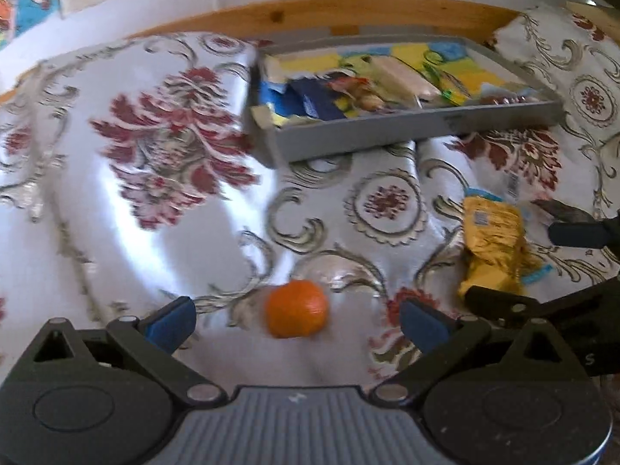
Across, is the orange fruit seen at <296, 309> bigger than 0.06m?
A. Yes
B. No
Answer:
B. No
Which one is closer to the lens, the orange fruit seen at <296, 309> or the grey tray seen at <294, 143>, in this image?
A. the orange fruit
B. the grey tray
Answer:
A. the orange fruit
